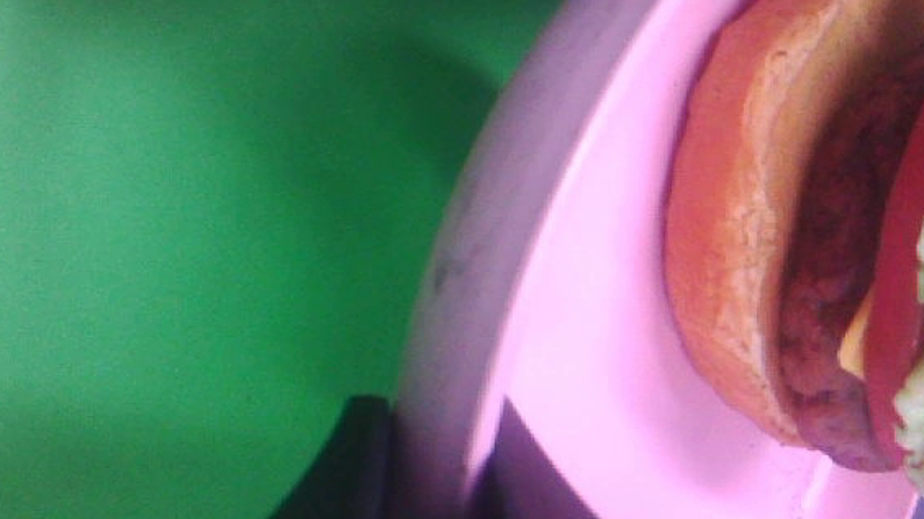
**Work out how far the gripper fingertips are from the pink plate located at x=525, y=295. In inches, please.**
approximately 1.7 inches

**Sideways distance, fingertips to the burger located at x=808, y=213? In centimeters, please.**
6.9 centimeters right

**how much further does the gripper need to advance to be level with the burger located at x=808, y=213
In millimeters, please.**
approximately 37 millimeters

